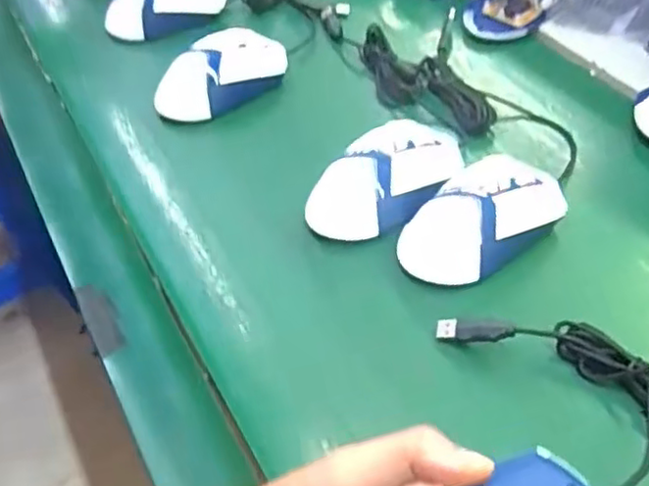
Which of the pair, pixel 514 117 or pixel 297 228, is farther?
pixel 514 117

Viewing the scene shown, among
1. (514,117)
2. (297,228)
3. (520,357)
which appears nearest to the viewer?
(520,357)

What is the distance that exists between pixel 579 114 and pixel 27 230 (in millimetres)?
1106

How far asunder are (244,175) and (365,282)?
16.0 cm

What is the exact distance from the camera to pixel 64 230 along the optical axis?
0.54 meters

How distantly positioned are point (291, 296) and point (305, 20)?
0.35 metres

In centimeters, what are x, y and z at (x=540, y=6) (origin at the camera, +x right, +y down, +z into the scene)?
(21.2, -23.2, 65.7)

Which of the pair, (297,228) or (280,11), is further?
(280,11)

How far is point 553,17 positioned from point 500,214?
0.32m

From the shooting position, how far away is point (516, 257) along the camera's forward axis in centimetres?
46.0

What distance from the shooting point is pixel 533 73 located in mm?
595

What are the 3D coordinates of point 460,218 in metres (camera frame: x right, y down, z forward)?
(0.090, -0.017, 0.444)

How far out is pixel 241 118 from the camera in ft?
1.97

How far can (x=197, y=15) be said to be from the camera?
0.70 m

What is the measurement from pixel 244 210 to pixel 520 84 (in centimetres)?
26.4

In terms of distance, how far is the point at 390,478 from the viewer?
0.855ft

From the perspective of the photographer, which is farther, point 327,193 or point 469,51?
point 469,51

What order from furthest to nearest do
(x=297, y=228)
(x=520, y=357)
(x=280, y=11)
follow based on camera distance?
1. (x=280, y=11)
2. (x=297, y=228)
3. (x=520, y=357)

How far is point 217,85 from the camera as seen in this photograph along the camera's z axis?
1.934ft

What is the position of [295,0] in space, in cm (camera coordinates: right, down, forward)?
(-3.1, -25.9, 71.7)

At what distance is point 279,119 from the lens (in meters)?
0.60

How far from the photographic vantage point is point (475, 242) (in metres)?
0.44

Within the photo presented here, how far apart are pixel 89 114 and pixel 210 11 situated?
16.7 centimetres
